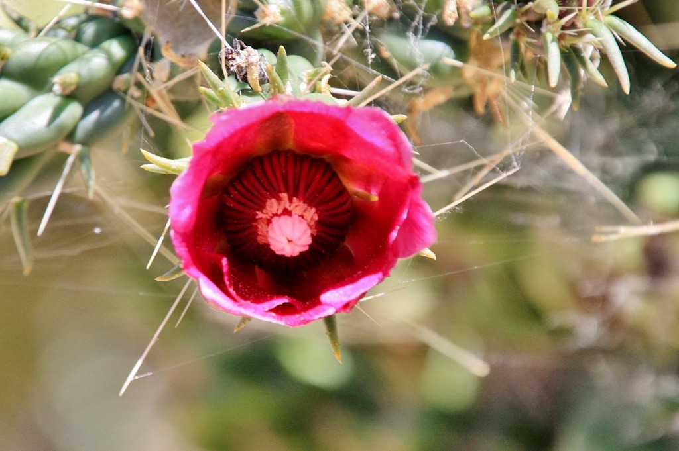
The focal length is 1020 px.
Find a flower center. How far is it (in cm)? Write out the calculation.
Pixel: (285, 212)
Edges: (223, 221), (350, 200)
Span in the image = sqrt((350 - 223)**2 + (221 - 200)**2) = 129 px
Real span ~ 2.3 cm
Distance = focal length * real span / span in the image = 1020 * 2.3 / 129 = 18.2 cm
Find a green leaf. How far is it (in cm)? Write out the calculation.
Pixel: (22, 232)
Edges: (17, 199), (27, 275)
Span in the image = sqrt((27 - 17)**2 + (275 - 199)**2) = 77 px
Real span ~ 1.5 cm
Distance = focal length * real span / span in the image = 1020 * 1.5 / 77 = 19.9 cm
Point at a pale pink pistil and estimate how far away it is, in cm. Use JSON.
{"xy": [288, 235], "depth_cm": 17.4}
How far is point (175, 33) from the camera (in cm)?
18.5
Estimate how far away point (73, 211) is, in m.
0.262
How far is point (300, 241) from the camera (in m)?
0.174
